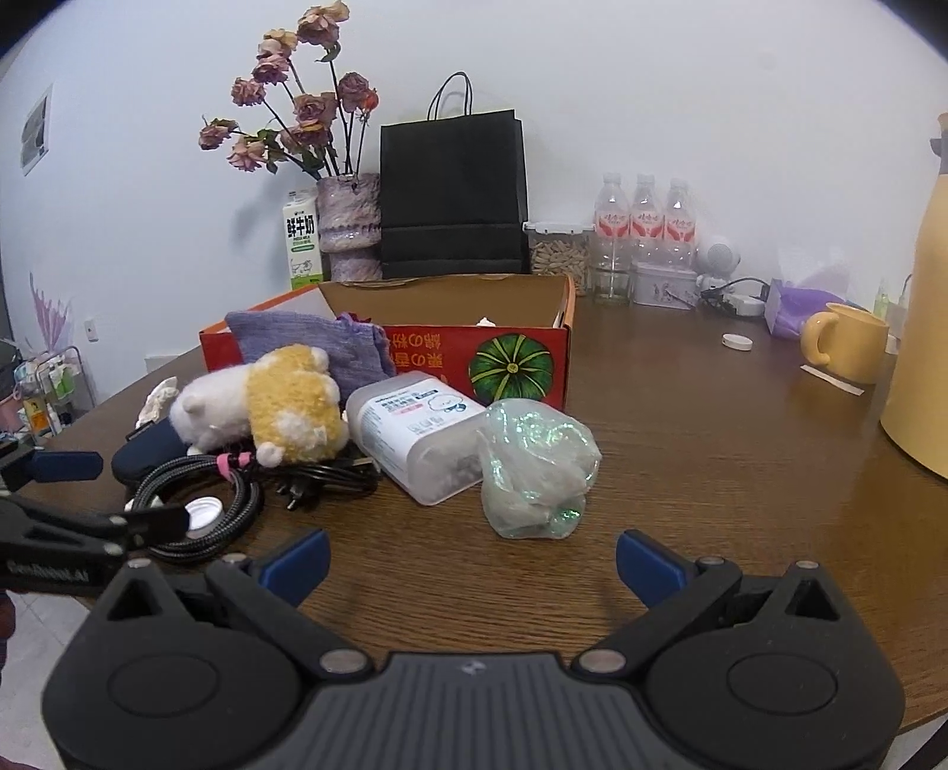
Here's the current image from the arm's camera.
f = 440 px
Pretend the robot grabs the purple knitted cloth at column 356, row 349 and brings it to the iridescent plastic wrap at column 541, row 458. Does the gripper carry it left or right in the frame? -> right
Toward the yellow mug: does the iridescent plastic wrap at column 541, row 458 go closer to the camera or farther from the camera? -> farther
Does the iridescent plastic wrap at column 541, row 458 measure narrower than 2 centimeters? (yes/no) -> no
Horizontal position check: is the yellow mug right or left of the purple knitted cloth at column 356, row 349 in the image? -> right
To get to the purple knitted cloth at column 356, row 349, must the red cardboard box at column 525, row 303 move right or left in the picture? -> left
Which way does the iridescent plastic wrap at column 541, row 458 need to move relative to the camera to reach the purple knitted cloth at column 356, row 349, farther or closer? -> farther
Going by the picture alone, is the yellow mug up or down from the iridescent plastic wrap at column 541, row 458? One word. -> up
